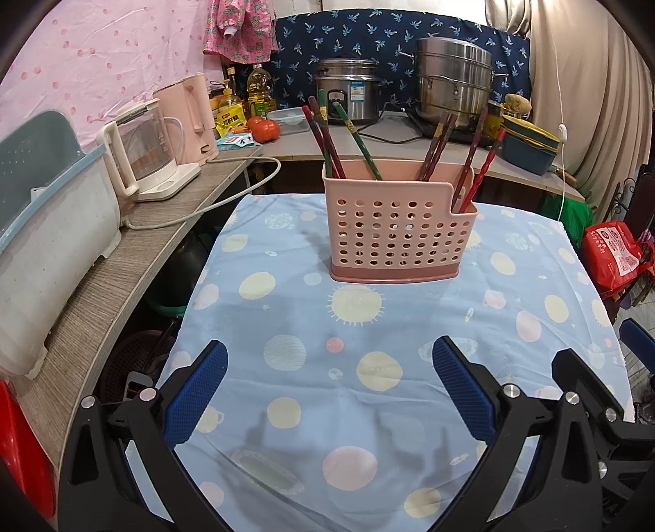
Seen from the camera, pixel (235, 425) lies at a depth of 205 millimetres.
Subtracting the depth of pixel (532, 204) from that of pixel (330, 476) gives -506 millimetres.
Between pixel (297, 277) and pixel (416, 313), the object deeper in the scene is pixel (297, 277).
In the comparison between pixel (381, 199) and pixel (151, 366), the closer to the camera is pixel (381, 199).
